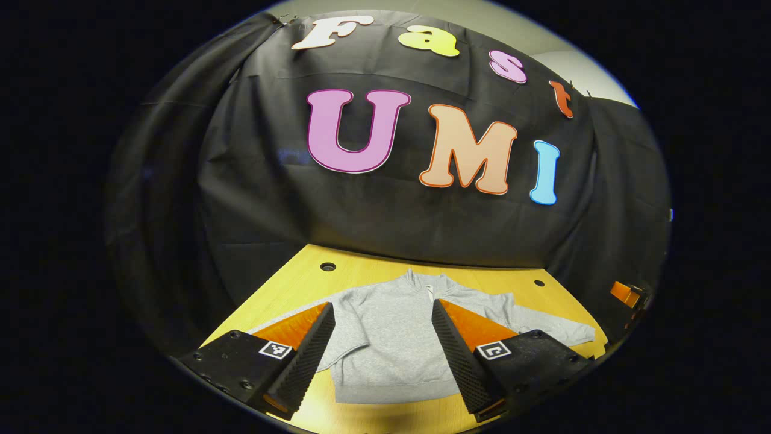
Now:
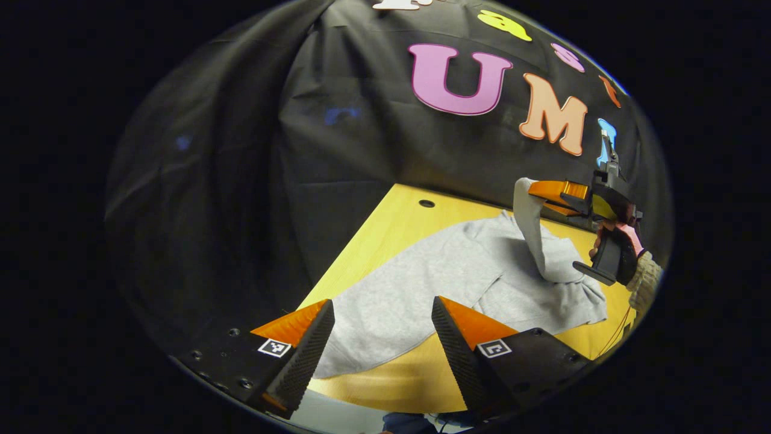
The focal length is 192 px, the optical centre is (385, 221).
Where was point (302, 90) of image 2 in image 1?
[215, 153]
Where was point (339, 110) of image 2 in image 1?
[246, 173]
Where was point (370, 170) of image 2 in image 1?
[281, 232]
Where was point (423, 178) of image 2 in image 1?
[330, 239]
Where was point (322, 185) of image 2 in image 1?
[239, 247]
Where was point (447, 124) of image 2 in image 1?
[342, 184]
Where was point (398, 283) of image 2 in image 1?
hidden
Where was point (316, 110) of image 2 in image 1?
[228, 176]
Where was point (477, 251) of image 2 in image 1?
[350, 323]
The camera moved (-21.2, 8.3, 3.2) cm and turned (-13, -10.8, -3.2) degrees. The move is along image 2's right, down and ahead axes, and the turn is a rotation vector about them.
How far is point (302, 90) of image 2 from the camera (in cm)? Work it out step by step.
Match in image 1: (215, 153)
Lens distortion: too large to triangulate
Estimated depth ≈ 43.4 cm
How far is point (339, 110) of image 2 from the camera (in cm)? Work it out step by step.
Match in image 1: (246, 173)
Lens distortion: too large to triangulate
Estimated depth ≈ 50.8 cm
